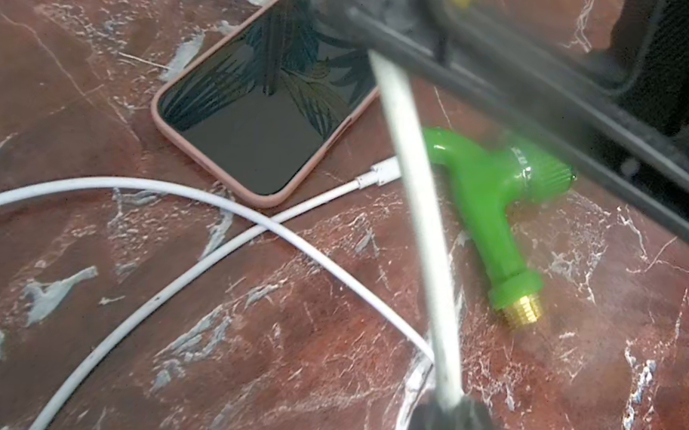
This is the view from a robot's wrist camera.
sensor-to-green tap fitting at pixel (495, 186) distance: 25 centimeters.
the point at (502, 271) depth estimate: 24 centimeters.
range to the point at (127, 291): 23 centimeters.
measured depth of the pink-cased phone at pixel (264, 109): 26 centimeters.
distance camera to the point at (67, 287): 23 centimeters.
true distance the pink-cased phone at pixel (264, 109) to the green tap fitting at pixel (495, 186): 12 centimeters.
